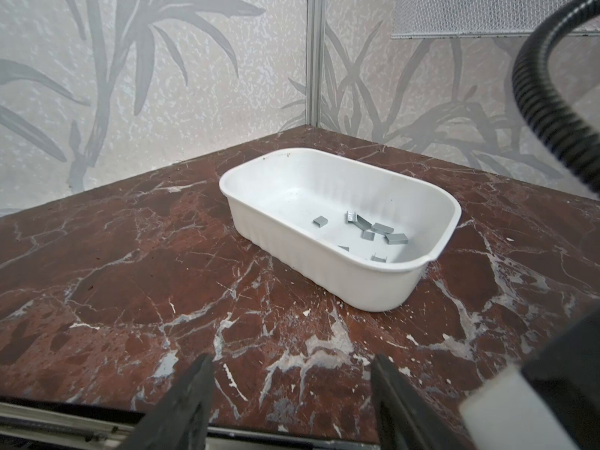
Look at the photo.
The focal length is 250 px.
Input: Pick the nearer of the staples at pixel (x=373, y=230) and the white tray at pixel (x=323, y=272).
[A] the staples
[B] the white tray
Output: [B] the white tray
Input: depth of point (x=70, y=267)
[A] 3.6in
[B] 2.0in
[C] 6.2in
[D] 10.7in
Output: [D] 10.7in
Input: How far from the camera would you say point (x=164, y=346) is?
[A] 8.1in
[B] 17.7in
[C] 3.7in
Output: [A] 8.1in
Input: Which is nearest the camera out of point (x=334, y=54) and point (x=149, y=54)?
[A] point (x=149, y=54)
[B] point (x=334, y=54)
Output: [A] point (x=149, y=54)
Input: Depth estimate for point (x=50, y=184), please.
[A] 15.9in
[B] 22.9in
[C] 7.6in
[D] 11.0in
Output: [A] 15.9in
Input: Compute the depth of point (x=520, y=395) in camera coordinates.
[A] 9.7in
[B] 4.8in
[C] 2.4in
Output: [C] 2.4in
